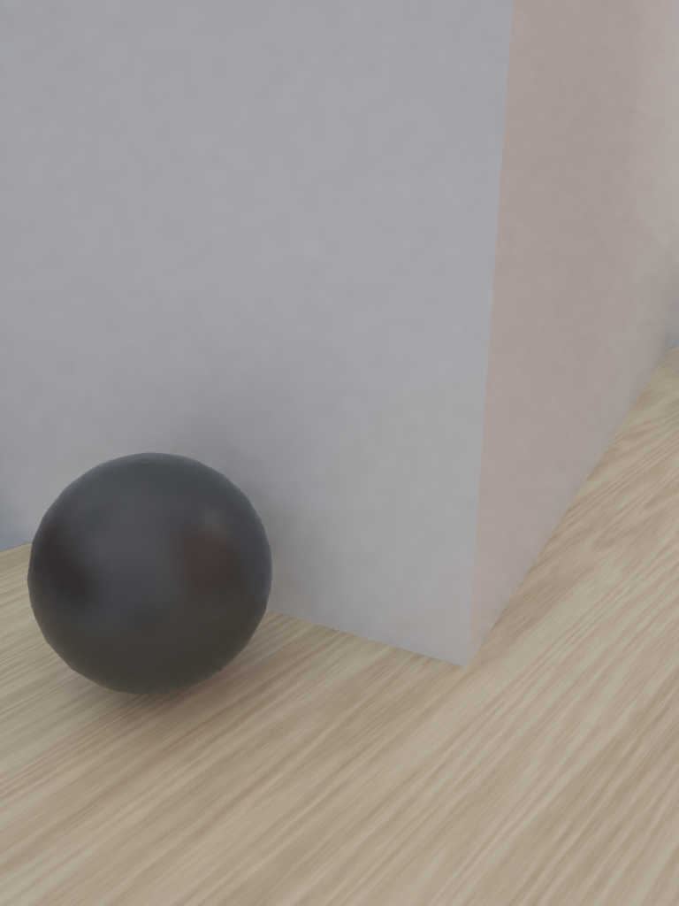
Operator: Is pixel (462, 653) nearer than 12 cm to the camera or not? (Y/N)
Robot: N
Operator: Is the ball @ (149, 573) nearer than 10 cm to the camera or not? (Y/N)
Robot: N
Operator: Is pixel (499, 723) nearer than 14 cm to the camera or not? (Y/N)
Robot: N
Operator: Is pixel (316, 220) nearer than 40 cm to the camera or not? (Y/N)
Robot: Y
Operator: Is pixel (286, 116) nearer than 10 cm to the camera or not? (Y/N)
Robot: N
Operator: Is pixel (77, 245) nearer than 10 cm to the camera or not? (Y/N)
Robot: N
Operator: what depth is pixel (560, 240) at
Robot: 23.6 cm, roughly.
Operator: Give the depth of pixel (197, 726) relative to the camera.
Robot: Pixel (197, 726) sits about 20.5 cm away.
